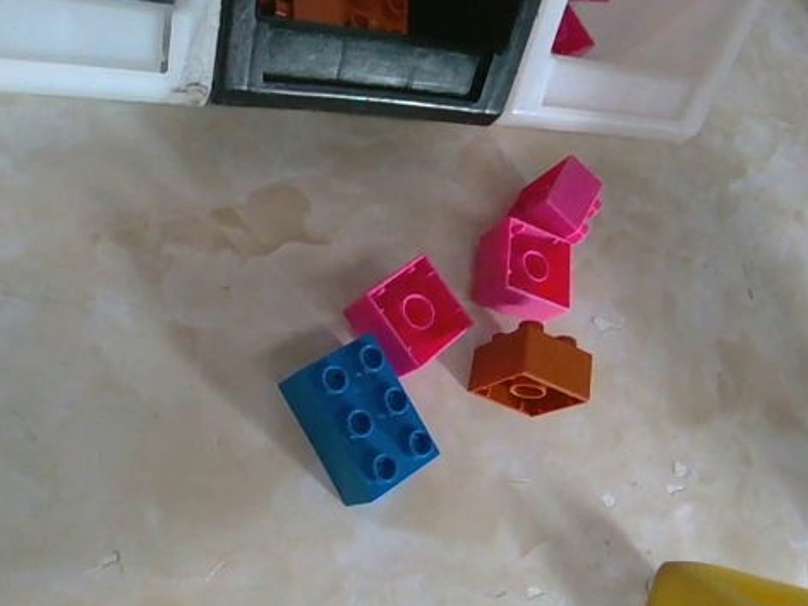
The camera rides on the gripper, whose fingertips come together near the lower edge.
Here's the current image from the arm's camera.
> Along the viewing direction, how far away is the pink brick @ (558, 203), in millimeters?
268 millimetres.
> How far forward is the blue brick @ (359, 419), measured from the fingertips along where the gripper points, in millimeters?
116 millimetres.
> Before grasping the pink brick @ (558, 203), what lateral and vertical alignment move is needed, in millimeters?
Right by 99 millimetres and up by 6 millimetres.
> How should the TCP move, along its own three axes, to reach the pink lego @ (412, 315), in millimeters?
Right by 36 millimetres, down by 22 millimetres and forward by 149 millimetres.
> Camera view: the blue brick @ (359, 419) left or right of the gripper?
Right.
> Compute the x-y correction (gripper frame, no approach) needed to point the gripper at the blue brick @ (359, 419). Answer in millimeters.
Right by 16 millimetres and down by 44 millimetres.
